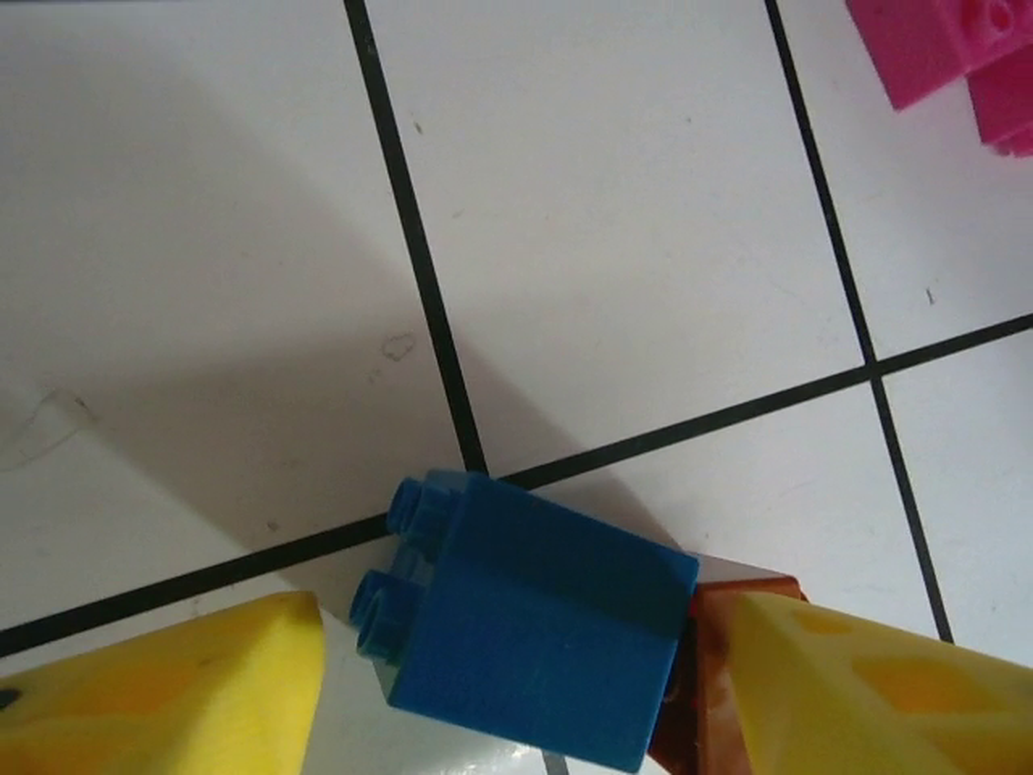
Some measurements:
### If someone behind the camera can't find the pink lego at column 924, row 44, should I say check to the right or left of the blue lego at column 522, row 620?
Right.

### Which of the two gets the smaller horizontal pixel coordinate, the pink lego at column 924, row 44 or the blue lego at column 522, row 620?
The blue lego.

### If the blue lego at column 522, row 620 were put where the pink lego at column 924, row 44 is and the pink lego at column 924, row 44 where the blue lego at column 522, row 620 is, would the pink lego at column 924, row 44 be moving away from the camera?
No.

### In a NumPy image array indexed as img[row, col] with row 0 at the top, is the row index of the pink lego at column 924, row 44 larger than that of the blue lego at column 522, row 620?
No.

